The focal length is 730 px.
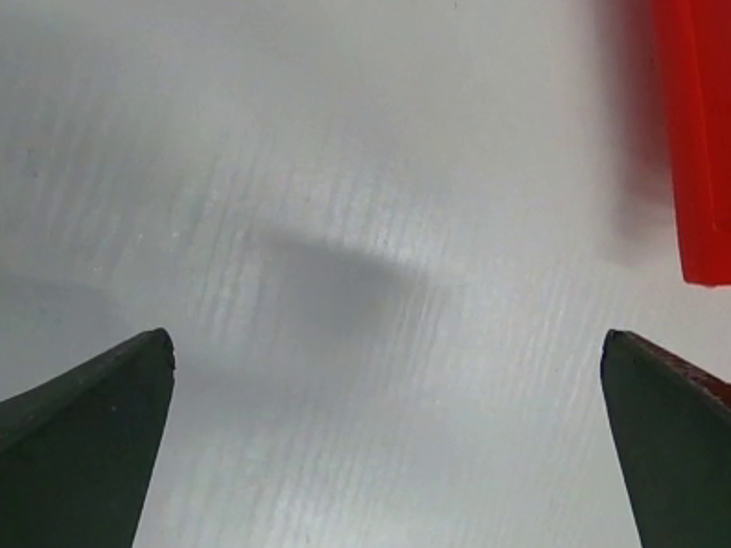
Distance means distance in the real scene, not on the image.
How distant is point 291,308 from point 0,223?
0.070 metres

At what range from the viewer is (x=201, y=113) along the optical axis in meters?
0.173

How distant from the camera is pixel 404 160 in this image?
0.192 m

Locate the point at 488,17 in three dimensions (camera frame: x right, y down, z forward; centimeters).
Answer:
(3.3, -7.0, 19.4)

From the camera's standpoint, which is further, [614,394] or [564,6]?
[564,6]

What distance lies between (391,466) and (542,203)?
0.086 m

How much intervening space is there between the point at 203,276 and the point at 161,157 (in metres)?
0.030

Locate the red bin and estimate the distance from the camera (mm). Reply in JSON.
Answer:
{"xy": [704, 50], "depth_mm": 180}

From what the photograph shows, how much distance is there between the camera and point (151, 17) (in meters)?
0.167

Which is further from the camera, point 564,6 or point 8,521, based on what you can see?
point 564,6

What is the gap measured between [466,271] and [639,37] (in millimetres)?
89

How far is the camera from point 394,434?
7.89 inches

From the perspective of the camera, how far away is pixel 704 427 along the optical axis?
0.326ft

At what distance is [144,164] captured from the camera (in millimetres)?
171

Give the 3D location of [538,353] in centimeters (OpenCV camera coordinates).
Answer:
(5.1, 2.4, 21.3)

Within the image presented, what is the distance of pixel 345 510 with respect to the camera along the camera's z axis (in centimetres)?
19.8

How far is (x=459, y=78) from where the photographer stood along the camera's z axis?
0.635 ft

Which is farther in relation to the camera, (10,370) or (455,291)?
(455,291)
